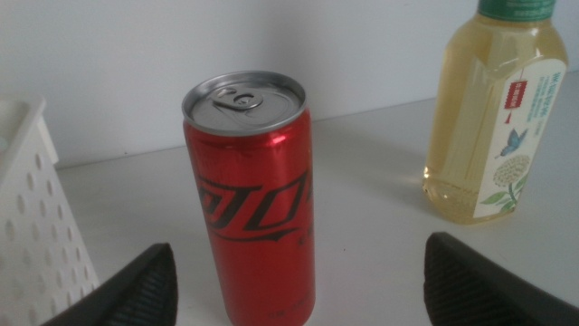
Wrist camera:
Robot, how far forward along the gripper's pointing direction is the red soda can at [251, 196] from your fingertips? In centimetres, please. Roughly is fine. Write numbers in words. Five centimetres.
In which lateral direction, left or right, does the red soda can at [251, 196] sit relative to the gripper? Left.
